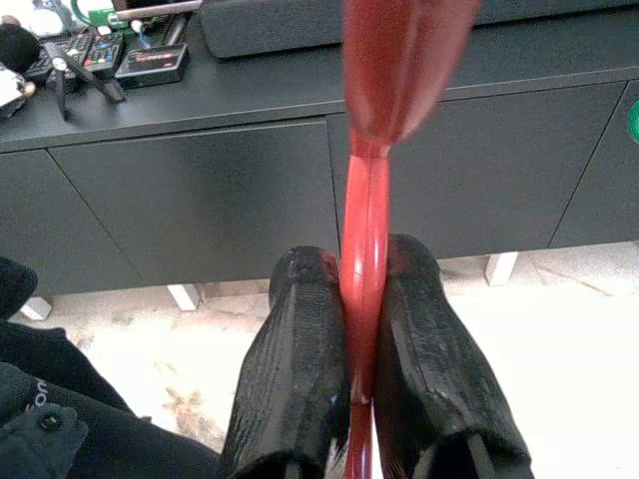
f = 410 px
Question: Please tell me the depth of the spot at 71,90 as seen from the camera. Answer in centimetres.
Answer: 62.0 centimetres

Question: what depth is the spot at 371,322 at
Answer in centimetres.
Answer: 7.5 centimetres

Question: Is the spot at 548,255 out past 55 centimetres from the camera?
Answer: yes

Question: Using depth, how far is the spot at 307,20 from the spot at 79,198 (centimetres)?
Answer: 44.6 centimetres

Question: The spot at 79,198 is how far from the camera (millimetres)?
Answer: 633 millimetres

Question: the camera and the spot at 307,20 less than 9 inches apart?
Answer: no

